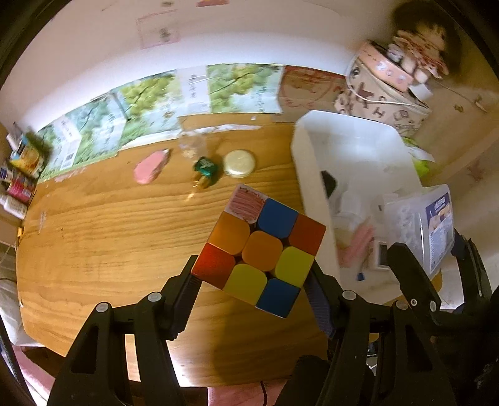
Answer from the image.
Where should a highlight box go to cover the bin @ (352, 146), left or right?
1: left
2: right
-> 2
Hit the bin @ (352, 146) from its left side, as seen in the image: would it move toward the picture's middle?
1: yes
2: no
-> 2
